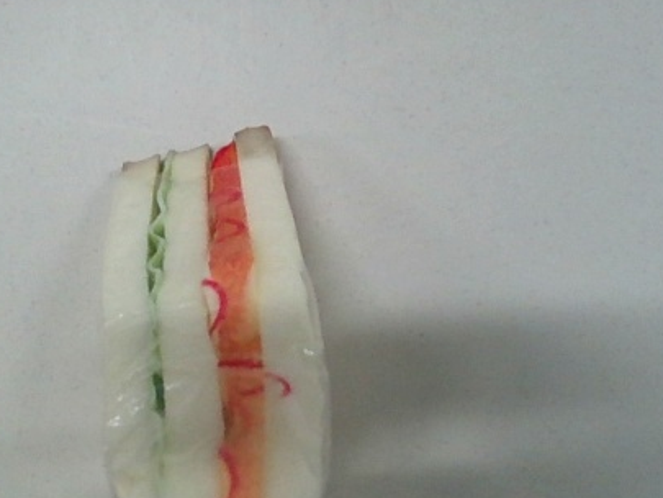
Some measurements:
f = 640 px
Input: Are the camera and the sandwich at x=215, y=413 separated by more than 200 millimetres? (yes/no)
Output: No.
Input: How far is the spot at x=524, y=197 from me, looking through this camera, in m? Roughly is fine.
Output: It's roughly 0.20 metres from the lens.
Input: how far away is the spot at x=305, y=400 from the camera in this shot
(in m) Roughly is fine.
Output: 0.12 metres or so.
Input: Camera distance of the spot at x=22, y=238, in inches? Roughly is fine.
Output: Approximately 8 inches.
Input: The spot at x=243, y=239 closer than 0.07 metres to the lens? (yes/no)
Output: No.
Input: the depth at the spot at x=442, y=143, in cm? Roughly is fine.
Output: Around 20 centimetres.
